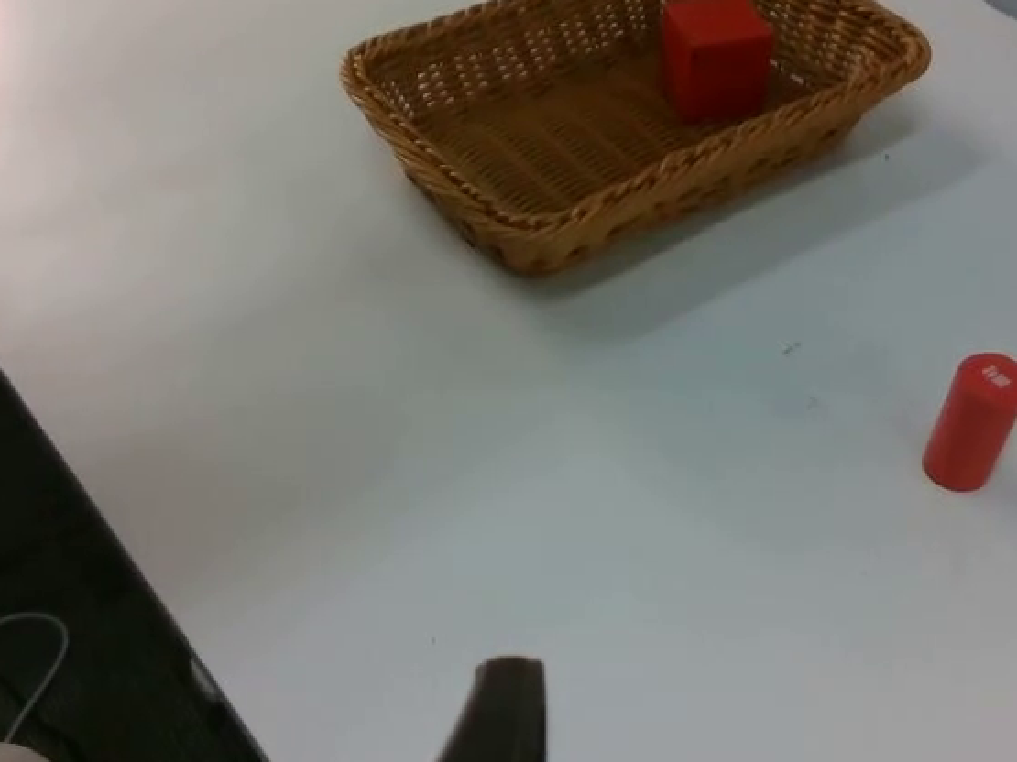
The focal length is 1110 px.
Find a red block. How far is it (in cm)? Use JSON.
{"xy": [717, 41], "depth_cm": 61.6}
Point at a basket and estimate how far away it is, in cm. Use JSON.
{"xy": [521, 110], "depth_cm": 67.2}
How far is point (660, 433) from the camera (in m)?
0.519
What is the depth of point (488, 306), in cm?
58.1
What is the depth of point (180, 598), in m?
0.463
